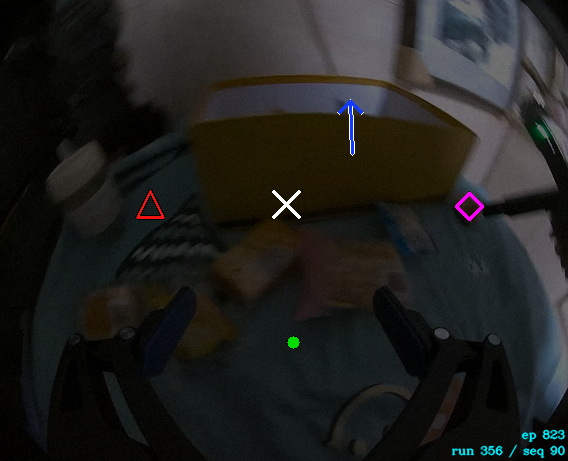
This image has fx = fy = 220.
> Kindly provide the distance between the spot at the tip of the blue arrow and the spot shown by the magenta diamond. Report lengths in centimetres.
27.1 cm
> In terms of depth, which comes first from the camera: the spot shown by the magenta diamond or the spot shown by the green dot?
The spot shown by the green dot
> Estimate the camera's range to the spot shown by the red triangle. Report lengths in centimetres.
25.6 cm
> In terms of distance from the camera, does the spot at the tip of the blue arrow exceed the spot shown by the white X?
Yep
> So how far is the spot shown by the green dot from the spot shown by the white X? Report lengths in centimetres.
12.2 cm
